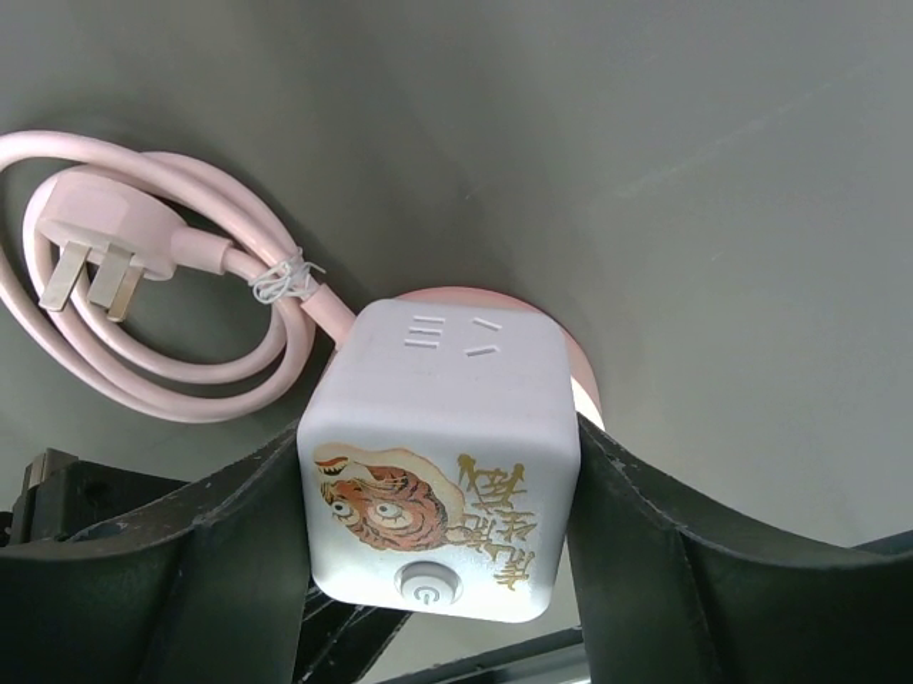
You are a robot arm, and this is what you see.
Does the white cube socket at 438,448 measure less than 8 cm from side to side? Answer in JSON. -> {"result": true}
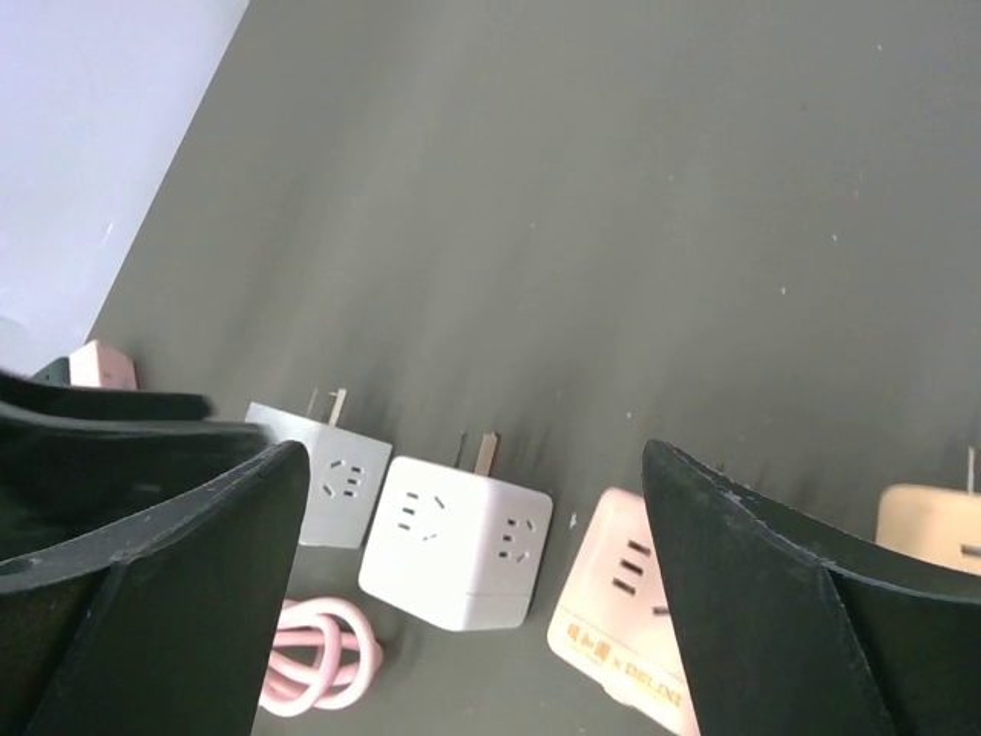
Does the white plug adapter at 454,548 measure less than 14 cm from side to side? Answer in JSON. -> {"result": true}
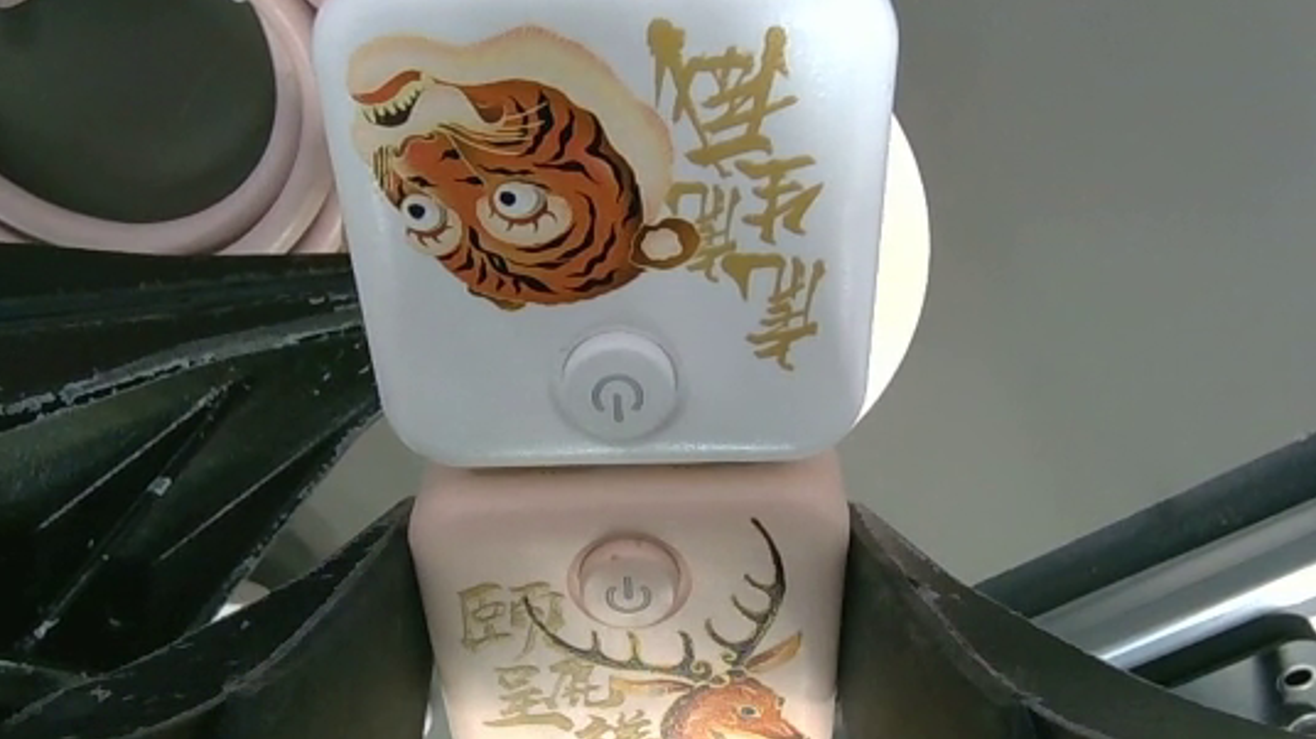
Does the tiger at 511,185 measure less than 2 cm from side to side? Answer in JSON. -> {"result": false}
